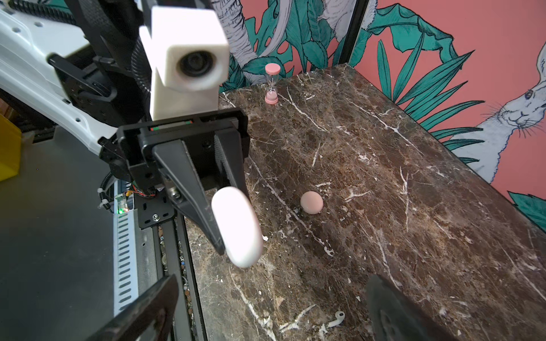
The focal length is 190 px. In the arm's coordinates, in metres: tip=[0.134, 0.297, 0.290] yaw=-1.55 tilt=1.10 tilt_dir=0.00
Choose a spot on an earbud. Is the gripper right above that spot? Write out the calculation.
Earbud: at (341, 318)
Going straight down, the gripper lands at: (261, 314)
Offset right in the picture ≈ 0.132 m
Offset up in the picture ≈ -0.006 m
Picture right, in the arm's axes = (cos(yaw), sin(yaw)) = (cos(-1.55), sin(-1.55)) = (0.021, -1.000)
Picture up, in the arm's axes = (-sin(yaw), cos(yaw)) = (1.000, 0.021)
Move = offset right × picture right + offset up × picture up = 0.132 × (0.021, -1.000) + (-0.006) × (1.000, 0.021) = (-0.003, -0.132) m
Target = tip + move = (0.134, 0.297) + (-0.003, -0.132) = (0.131, 0.165) m
Distance to move = √((-0.003)² + (-0.132)²) = 0.132 m
Lined up (within 0.02 m)? 0.132 ≥ 0.02, so no
